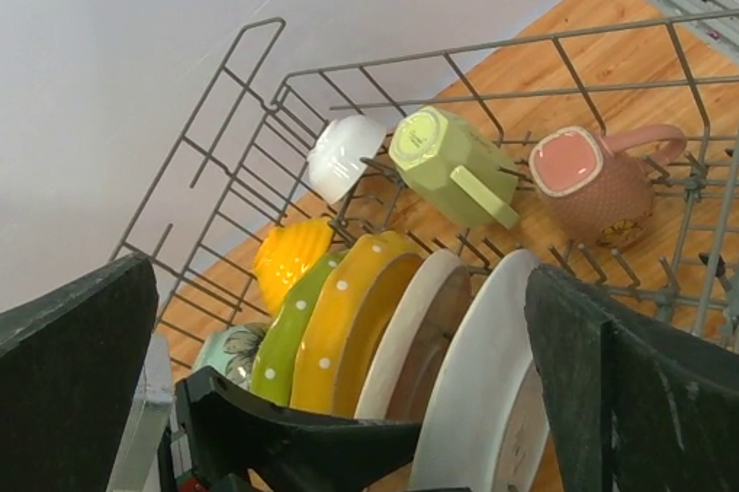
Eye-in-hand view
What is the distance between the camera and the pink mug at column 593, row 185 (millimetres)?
432 millimetres
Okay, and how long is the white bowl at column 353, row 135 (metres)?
0.10 metres
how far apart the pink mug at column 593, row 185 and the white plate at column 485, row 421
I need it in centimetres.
20 centimetres
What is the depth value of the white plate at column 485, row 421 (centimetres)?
31 centimetres
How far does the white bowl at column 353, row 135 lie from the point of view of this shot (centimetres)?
68 centimetres
